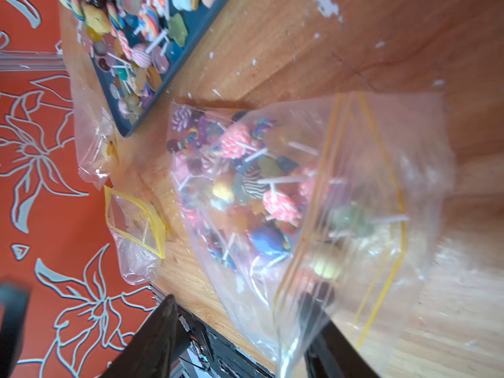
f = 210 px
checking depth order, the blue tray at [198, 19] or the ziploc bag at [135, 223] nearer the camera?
The blue tray.
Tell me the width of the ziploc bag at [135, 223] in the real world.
~3.9 inches.
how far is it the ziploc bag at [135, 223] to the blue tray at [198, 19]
~12.7 inches.
